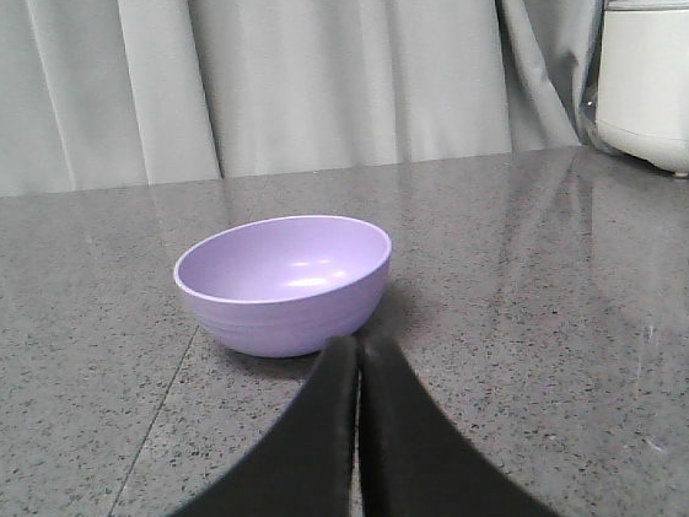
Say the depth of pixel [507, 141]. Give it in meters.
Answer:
0.774 meters
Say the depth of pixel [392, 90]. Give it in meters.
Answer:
0.763 meters
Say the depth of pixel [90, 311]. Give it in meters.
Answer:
0.467 meters
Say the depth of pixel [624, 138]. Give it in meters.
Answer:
0.652 meters
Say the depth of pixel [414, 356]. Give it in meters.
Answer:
0.364 meters
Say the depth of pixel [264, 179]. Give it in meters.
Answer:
0.771 meters
